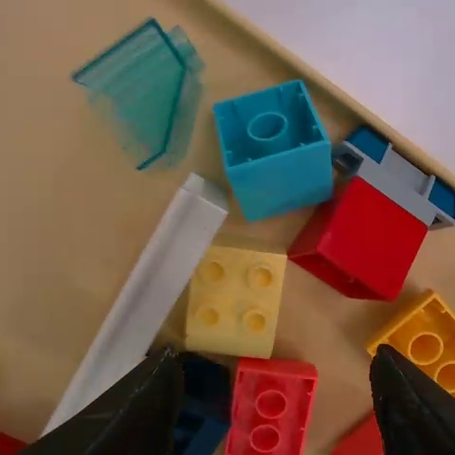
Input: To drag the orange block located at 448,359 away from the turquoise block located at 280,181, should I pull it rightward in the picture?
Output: yes
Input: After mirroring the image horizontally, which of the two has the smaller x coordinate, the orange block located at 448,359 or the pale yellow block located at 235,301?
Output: the orange block
